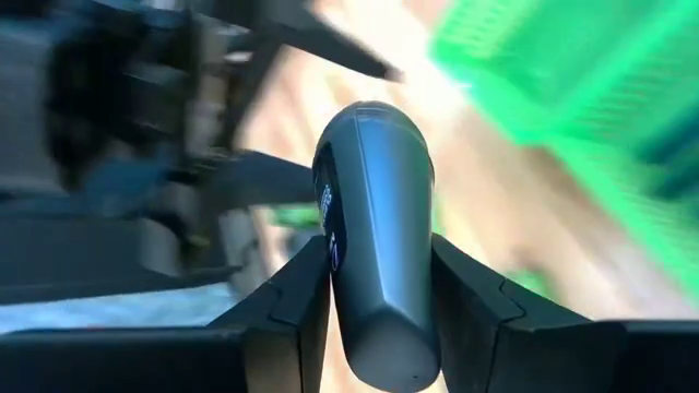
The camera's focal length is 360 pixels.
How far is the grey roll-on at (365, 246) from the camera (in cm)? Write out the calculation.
Real size ≈ 2.6 cm
Edge pixels: (329, 248), (431, 245)
Apparent size = √((431 − 329)² + (248 − 245)²) = 102 px
Depth = focal length × real size / apparent size = 360 × 2.6 / 102 = 9.2 cm
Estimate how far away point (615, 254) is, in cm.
21.1
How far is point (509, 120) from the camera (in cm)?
21.0
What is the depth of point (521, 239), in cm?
25.4
